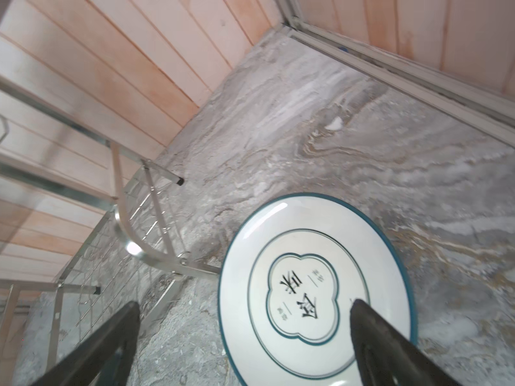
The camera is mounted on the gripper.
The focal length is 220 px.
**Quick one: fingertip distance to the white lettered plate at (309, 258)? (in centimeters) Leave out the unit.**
16.2

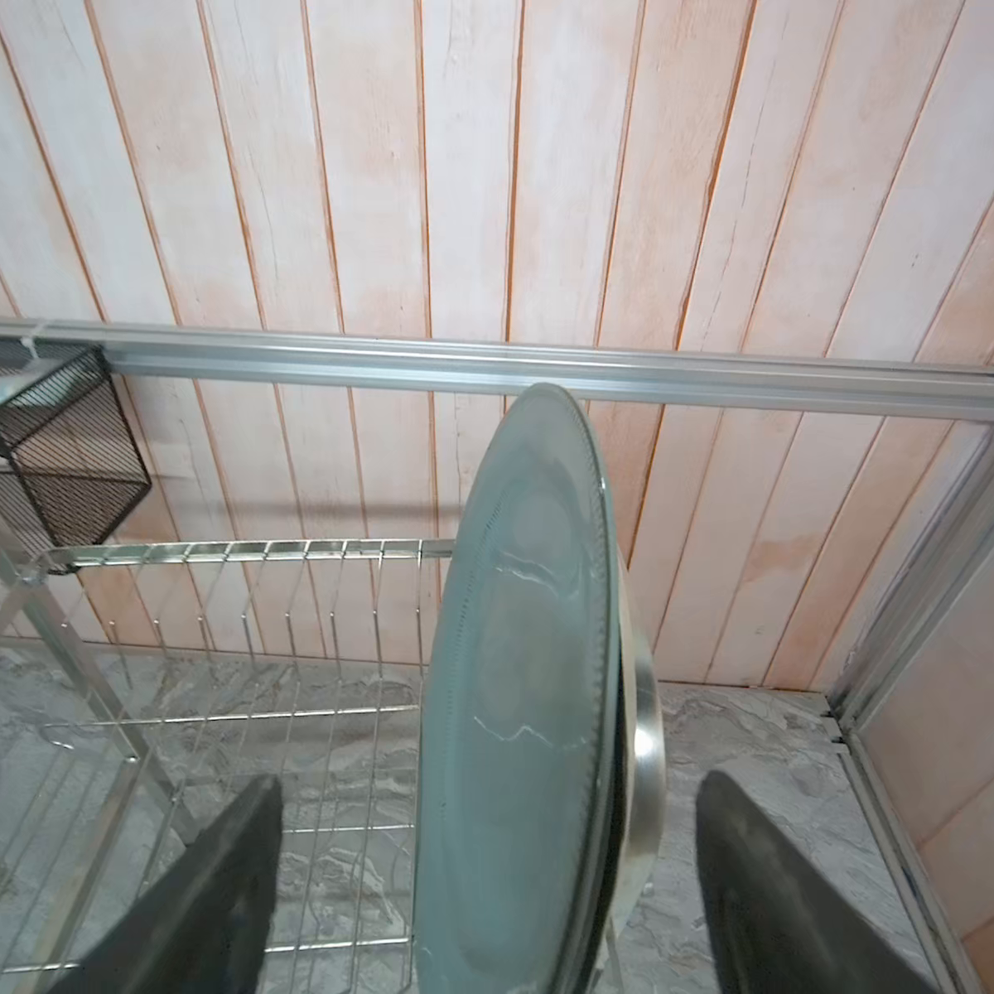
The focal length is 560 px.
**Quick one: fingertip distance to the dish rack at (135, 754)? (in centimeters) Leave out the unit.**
44.1

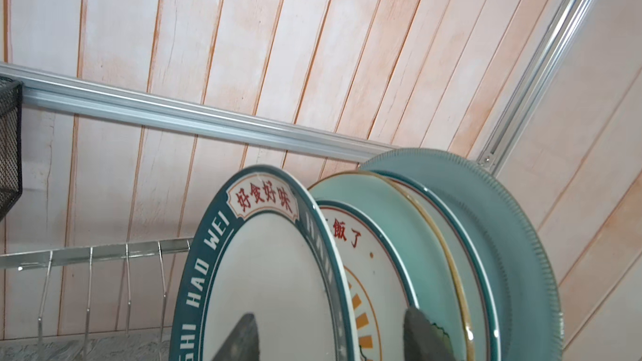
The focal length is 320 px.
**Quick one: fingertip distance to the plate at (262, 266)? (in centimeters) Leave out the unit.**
12.4

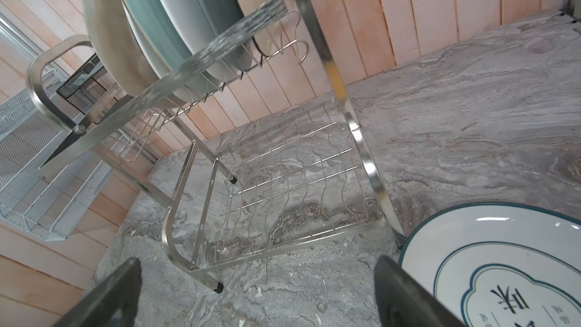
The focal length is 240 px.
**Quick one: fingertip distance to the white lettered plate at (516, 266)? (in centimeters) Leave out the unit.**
31.9

